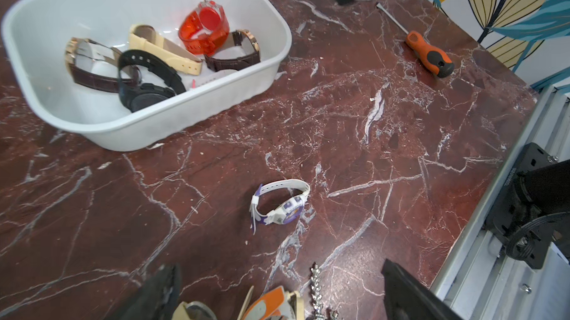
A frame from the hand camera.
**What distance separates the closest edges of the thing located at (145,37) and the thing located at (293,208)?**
~15 cm

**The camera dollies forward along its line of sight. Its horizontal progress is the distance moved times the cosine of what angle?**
~64 deg

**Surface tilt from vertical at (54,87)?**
~5 deg

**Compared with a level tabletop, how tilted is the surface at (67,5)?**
~80 deg

